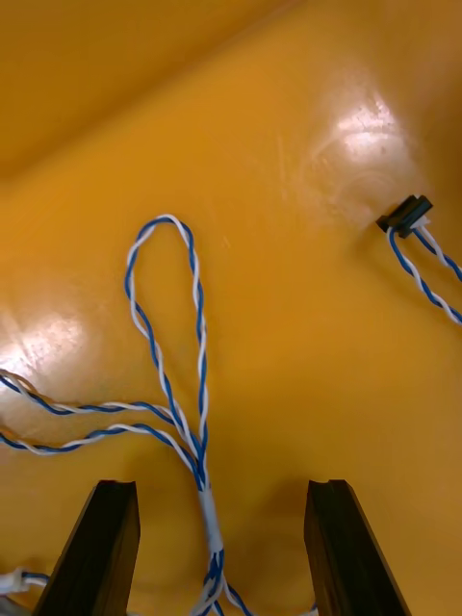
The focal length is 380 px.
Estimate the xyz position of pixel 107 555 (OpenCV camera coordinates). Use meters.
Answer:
(-0.024, 0.051, 0.078)

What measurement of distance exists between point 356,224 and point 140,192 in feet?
0.19

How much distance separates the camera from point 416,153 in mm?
99

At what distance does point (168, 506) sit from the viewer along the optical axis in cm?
10.8

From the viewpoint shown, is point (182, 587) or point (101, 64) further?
point (182, 587)

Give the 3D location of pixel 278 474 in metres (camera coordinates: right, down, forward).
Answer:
(0.016, 0.047, 0.107)

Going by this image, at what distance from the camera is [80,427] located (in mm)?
106

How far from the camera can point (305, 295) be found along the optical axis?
103 millimetres

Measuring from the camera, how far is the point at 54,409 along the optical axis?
105 millimetres

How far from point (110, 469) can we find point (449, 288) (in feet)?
0.35

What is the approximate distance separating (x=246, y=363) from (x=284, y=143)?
5.9cm

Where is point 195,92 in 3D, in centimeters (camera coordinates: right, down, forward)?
(-0.7, -5.6, 9.8)

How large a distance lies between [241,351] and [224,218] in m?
0.04

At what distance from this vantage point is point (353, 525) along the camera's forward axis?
84 millimetres

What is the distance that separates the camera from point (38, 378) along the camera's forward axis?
105 millimetres

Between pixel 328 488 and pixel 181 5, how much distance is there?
0.386 ft

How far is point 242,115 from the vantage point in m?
0.10

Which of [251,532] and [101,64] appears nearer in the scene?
[101,64]

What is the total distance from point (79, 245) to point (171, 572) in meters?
0.10

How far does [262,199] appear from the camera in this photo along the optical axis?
0.10 meters
